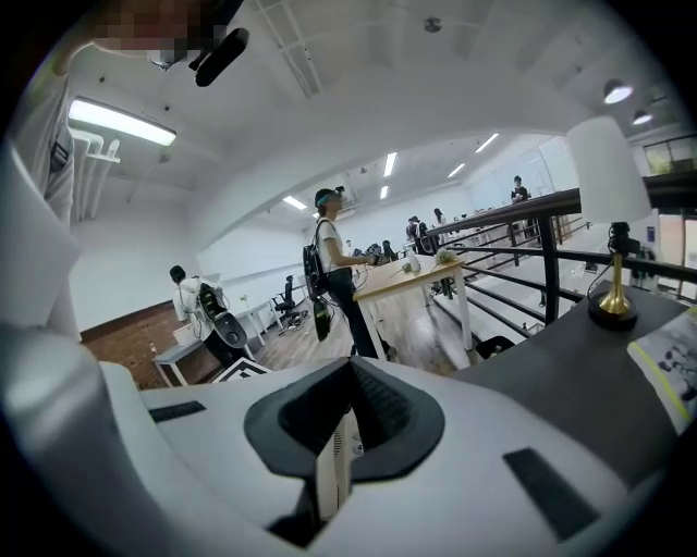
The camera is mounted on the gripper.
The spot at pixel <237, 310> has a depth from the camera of 288.6 centimeters.
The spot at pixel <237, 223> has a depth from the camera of 218.9 centimeters.
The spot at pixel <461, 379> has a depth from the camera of 23.9 centimeters.
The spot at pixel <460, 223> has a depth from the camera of 111.1 centimeters.
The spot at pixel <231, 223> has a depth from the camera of 210.6 centimeters.
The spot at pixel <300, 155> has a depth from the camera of 179.8 centimeters.
